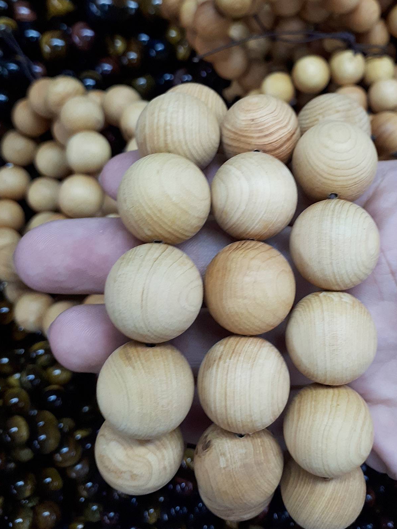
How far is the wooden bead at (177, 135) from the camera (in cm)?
12.4
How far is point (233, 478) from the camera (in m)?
0.108
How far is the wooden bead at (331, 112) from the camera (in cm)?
14.3
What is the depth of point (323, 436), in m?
0.110
